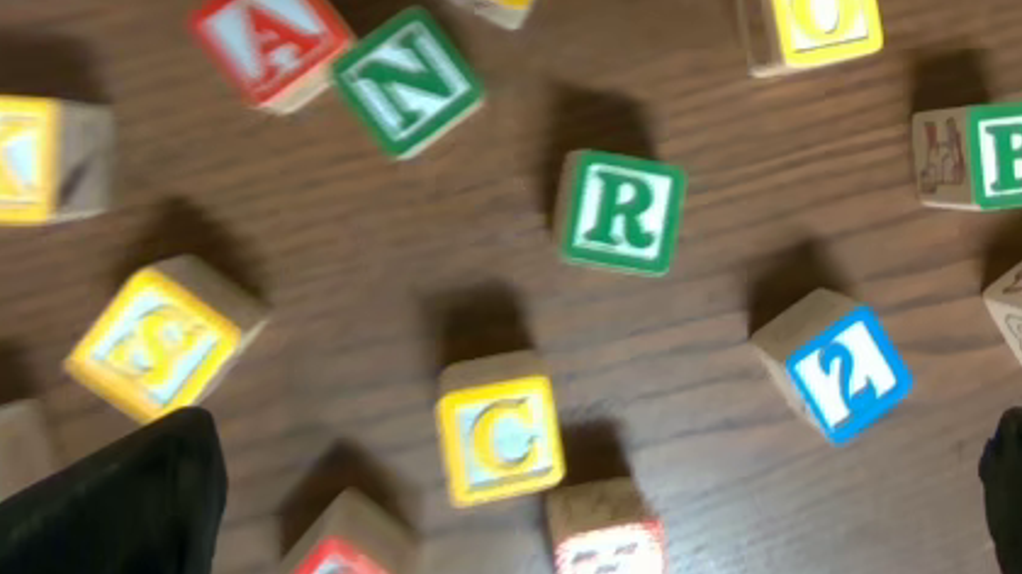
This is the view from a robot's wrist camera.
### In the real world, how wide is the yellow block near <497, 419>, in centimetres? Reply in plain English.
The true width of the yellow block near <497, 419> is 3.0 cm.

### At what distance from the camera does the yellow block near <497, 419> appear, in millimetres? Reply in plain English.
The yellow block near <497, 419> appears at a camera distance of 205 mm.

